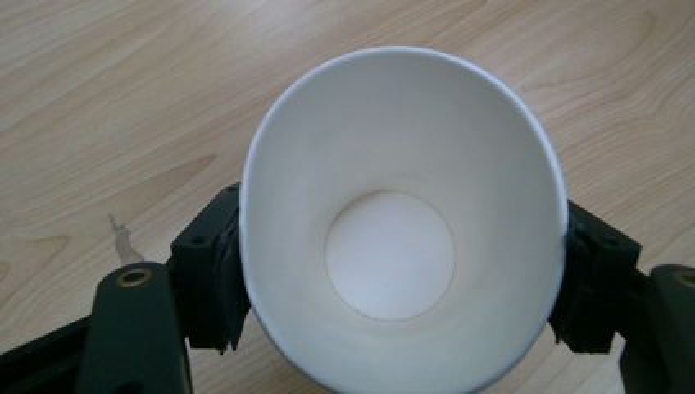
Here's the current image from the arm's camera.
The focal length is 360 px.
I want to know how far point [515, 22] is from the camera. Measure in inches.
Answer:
Around 7.8 in.
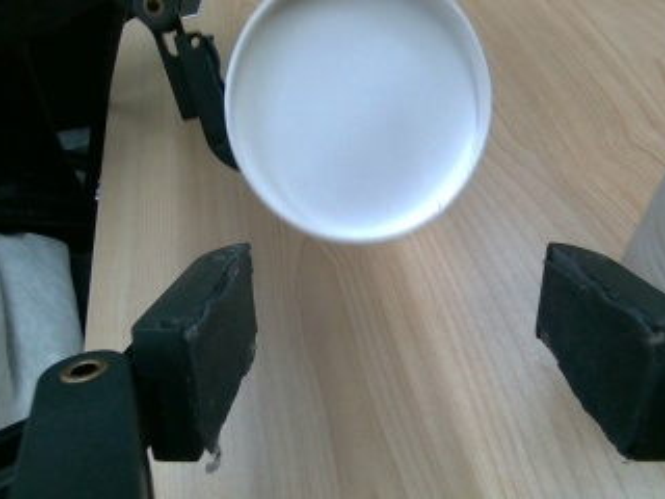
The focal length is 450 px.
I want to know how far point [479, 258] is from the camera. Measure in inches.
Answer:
Around 8.3 in.
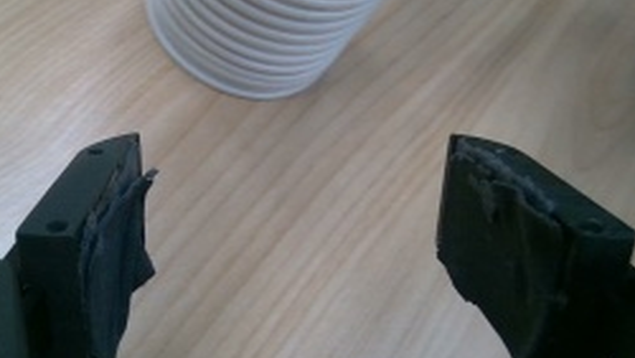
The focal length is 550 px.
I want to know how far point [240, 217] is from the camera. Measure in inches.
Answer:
Around 6.6 in.
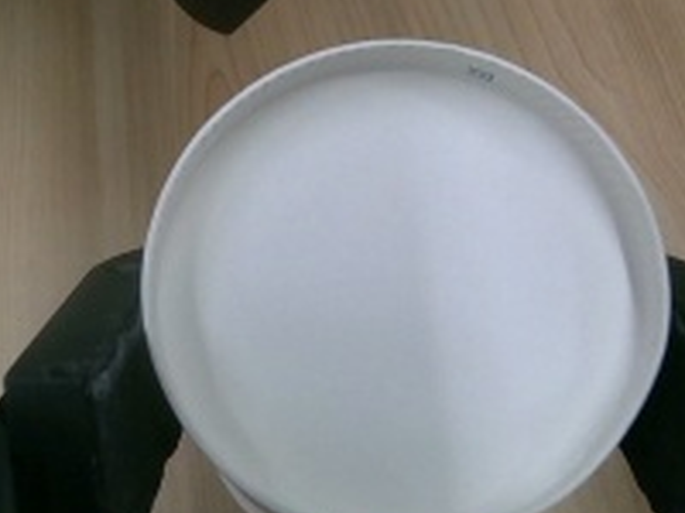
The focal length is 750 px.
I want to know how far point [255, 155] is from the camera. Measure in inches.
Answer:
Around 3.2 in.
